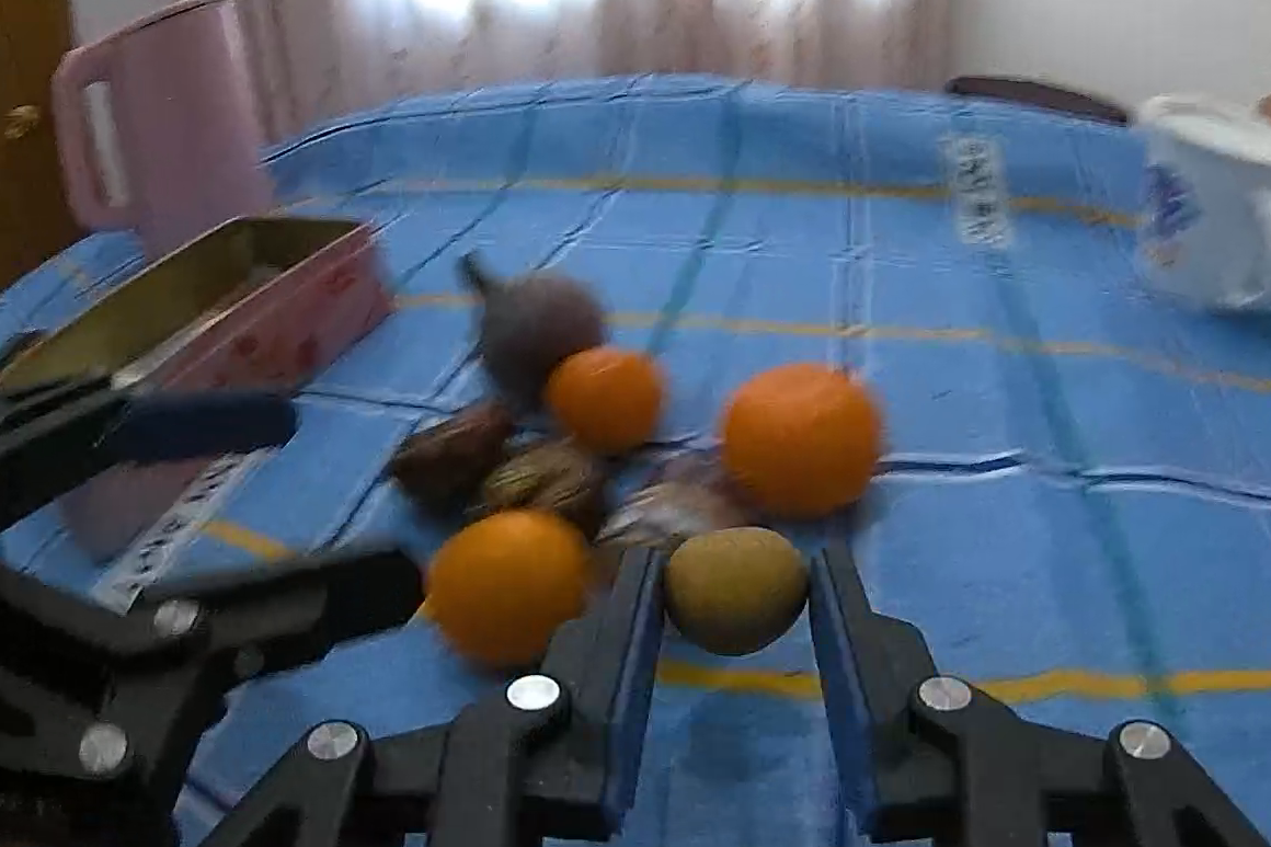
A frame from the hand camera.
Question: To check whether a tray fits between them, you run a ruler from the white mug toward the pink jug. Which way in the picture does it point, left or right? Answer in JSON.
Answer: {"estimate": "left"}

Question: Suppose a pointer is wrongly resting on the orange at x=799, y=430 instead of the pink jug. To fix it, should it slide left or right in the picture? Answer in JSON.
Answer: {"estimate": "left"}

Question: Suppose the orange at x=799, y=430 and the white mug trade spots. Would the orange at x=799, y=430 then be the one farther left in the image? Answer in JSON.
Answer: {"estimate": "no"}

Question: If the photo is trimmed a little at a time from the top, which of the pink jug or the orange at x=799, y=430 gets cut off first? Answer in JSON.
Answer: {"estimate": "the pink jug"}

